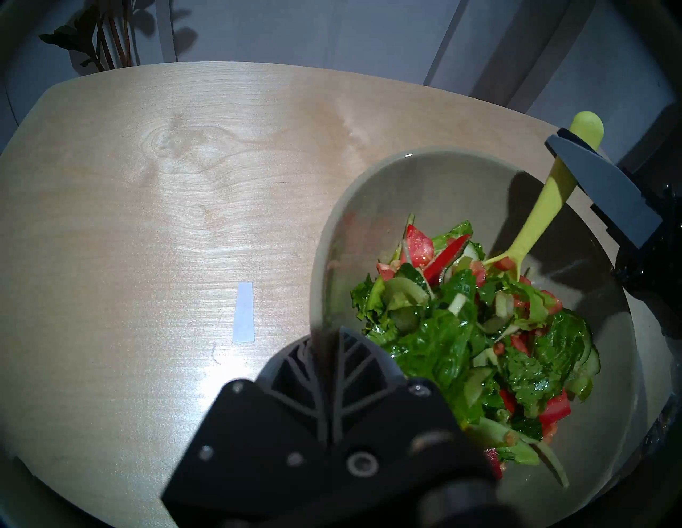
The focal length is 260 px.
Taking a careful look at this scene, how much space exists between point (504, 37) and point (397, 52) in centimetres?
72.3

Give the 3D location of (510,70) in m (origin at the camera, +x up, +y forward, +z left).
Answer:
(1.225, 1.364, -1.106)

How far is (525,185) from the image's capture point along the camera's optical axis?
16.1 cm

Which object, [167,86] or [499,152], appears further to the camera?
[499,152]

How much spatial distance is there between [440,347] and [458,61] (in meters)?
1.84

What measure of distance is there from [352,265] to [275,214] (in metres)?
0.11

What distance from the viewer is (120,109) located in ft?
0.84

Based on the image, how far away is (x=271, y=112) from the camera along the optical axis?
0.968 feet

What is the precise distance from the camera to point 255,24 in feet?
3.44

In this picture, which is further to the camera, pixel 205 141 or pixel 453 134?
pixel 453 134

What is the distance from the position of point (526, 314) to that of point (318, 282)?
13.2cm

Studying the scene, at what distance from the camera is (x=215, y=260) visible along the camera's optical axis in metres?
0.20

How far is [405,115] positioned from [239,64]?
0.25 metres

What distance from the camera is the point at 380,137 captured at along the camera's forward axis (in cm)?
31.1

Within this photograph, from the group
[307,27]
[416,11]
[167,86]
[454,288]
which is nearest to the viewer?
[454,288]

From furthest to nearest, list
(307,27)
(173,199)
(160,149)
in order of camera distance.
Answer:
(307,27)
(160,149)
(173,199)

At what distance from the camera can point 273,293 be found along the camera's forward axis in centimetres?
19.7

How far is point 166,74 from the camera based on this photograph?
0.982 ft

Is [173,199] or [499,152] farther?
[499,152]

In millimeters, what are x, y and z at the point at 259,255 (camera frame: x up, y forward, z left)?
(5, 209, 63)

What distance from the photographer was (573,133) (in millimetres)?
123

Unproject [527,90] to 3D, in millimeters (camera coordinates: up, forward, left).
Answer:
(1114, 1401, -1235)

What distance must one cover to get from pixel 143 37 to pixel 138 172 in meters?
1.26
